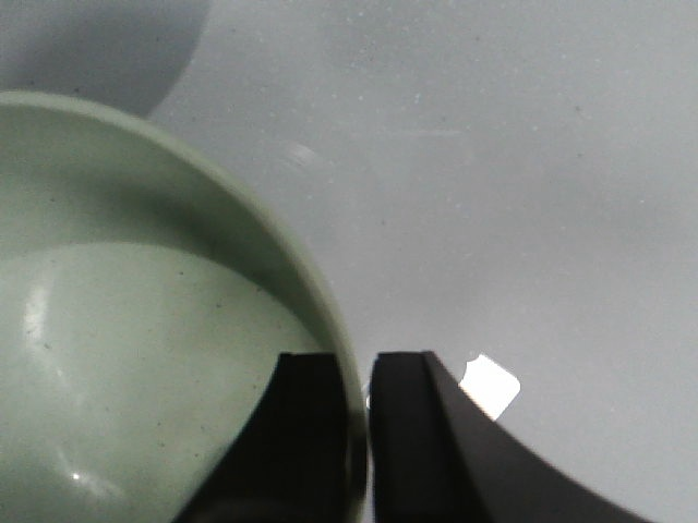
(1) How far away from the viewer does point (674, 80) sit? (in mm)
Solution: Depth: 140 millimeters.
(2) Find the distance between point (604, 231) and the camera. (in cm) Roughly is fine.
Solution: Somewhere near 15 centimeters.
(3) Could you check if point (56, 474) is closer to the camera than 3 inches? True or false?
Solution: false
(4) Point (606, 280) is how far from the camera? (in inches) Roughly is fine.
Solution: It's roughly 6 inches from the lens.
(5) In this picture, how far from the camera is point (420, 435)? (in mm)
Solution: About 87 millimeters from the camera.
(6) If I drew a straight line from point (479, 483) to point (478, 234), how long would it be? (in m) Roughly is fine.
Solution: My estimate is 0.09 meters.
